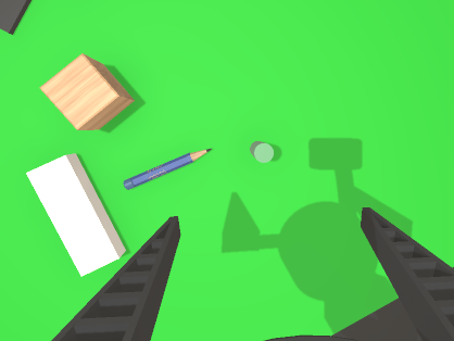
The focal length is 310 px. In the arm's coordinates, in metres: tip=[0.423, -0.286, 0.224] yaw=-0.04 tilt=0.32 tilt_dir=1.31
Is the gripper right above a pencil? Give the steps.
Pencil: at (163, 169)
Where the gripper would land: (252, 182)
Gap right in the image ≈ -0.086 m
Gap up in the image ≈ 0.019 m
Image right, in the arm's axes = (cos(yaw), sin(yaw)) = (cos(-0.04), sin(-0.04)) = (0.999, -0.040)
Image up, in the arm's axes = (-sin(yaw), cos(yaw)) = (0.040, 0.999)
Move = gap right × image right + gap up × image up = -0.086 × (0.999, -0.040) + 0.019 × (0.040, 0.999) = (-0.085, 0.022) m
Target = tip + move = (0.423, -0.286) + (-0.085, 0.022) = (0.338, -0.264) m
Length of the move = √((-0.085)² + 0.022²) = 0.088 m
Lined up (within 0.02 m)? 0.088 ≥ 0.02, so no
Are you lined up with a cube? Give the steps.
Cube: at (87, 93)
Where the gripper would land: (252, 182)
Gap right in the image ≈ -0.135 m
Gap up in the image ≈ 0.089 m
Image right, in the arm's axes = (cos(yaw), sin(yaw)) = (cos(-0.04), sin(-0.04)) = (0.999, -0.040)
Image up, in the arm's axes = (-sin(yaw), cos(yaw)) = (0.040, 0.999)
Move = gap right × image right + gap up × image up = -0.135 × (0.999, -0.040) + 0.089 × (0.040, 0.999) = (-0.131, 0.094) m
Target = tip + move = (0.423, -0.286) + (-0.131, 0.094) = (0.292, -0.192) m
Length of the move = √((-0.131)² + 0.094²) = 0.161 m
Lined up (within 0.02 m)? 0.161 ≥ 0.02, so no
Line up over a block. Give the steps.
Block: at (77, 213)
Where the gripper would land: (252, 182)
Gap right in the image ≈ -0.161 m
Gap up in the image ≈ -0.014 m
Image right, in the arm's axes = (cos(yaw), sin(yaw)) = (cos(-0.04), sin(-0.04)) = (0.999, -0.040)
Image up, in the arm's axes = (-sin(yaw), cos(yaw)) = (0.040, 0.999)
Move = gap right × image right + gap up × image up = -0.161 × (0.999, -0.040) + (-0.014) × (0.040, 0.999) = (-0.161, -0.008) m
Target = tip + move = (0.423, -0.286) + (-0.161, -0.008) = (0.262, -0.294) m
Length of the move = √((-0.161)² + (-0.008)²) = 0.161 m
Lined up already (within 0.02 m)? 0.161 ≥ 0.02, so no
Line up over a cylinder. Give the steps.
Cylinder: at (262, 151)
Where the gripper would land: (252, 182)
Gap right in the image ≈ 0.006 m
Gap up in the image ≈ 0.035 m
Image right, in the arm's axes = (cos(yaw), sin(yaw)) = (cos(-0.04), sin(-0.04)) = (0.999, -0.040)
Image up, in the arm's axes = (-sin(yaw), cos(yaw)) = (0.040, 0.999)
Move = gap right × image right + gap up × image up = 0.006 × (0.999, -0.040) + 0.035 × (0.040, 0.999) = (0.007, 0.035) m
Target = tip + move = (0.423, -0.286) + (0.007, 0.035) = (0.430, -0.251) m
Length of the move = √(0.007² + 0.035²) = 0.036 m
Lined up already (within 0.02 m)? 0.036 ≥ 0.02, so no
